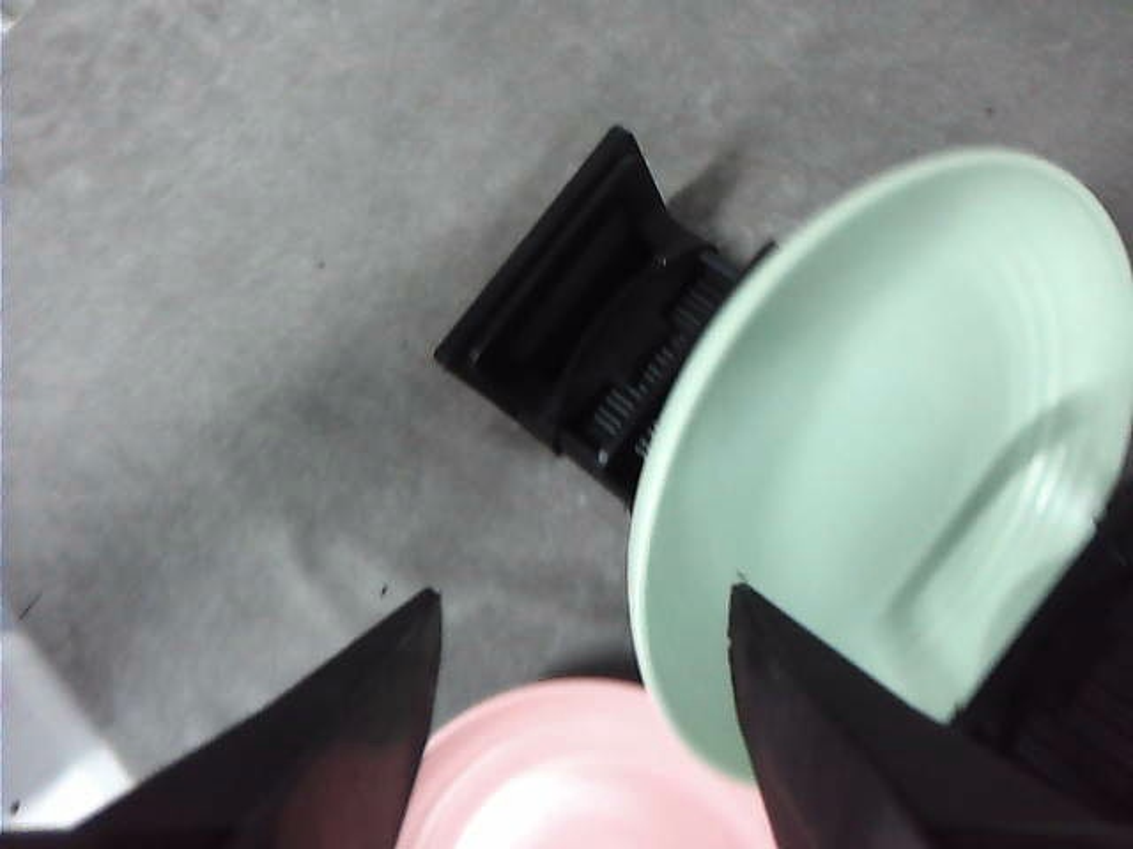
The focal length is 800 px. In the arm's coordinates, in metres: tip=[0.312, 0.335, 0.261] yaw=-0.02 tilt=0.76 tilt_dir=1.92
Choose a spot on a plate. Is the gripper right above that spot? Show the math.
Plate: at (884, 441)
Where the gripper would land: (707, 648)
Gap right in the picture ≈ 0.054 m
Gap up in the picture ≈ 0.066 m
Picture right, in the arm's axes = (cos(yaw), sin(yaw)) = (cos(-0.02), sin(-0.02)) = (1.000, -0.020)
Picture up, in the arm's axes = (-sin(yaw), cos(yaw)) = (0.020, 1.000)
Move = gap right × picture right + gap up × picture up = 0.054 × (1.000, -0.020) + 0.066 × (0.020, 1.000) = (0.055, 0.065) m
New position = tip + move = (0.312, 0.335) + (0.055, 0.065) = (0.367, 0.400) m
Length of the move = √(0.055² + 0.065²) = 0.085 m
Lined up (within 0.02 m)? 0.085 ≥ 0.02, so no
